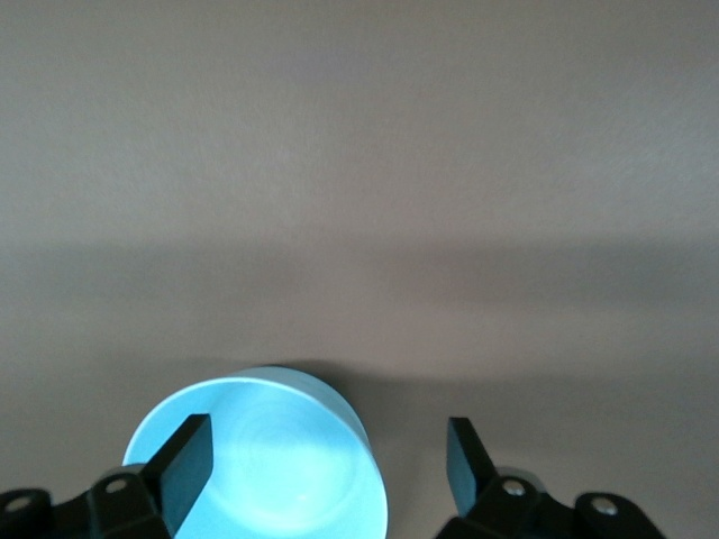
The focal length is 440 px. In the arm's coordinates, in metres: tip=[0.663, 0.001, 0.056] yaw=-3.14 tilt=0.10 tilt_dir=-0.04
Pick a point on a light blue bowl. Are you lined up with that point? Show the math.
Light blue bowl: at (296, 474)
Going straight down, the gripper lands at: (339, 410)
Gap right in the picture ≈ -0.030 m
Gap up in the picture ≈ -0.053 m
Picture right, in the arm's axes = (cos(yaw), sin(yaw)) = (cos(-3.14), sin(-3.14)) = (-1.000, -0.002)
Picture up, in the arm's axes = (-sin(yaw), cos(yaw)) = (0.002, -1.000)
Move = gap right × picture right + gap up × picture up = -0.030 × (-1.000, -0.002) + (-0.053) × (0.002, -1.000) = (0.030, 0.053) m
Goal = tip + move = (0.663, 0.001) + (0.030, 0.053) = (0.693, 0.054) m
Distance to move = √(0.030² + 0.053²) = 0.061 m
Lined up (within 0.02 m)? 0.061 ≥ 0.02, so no
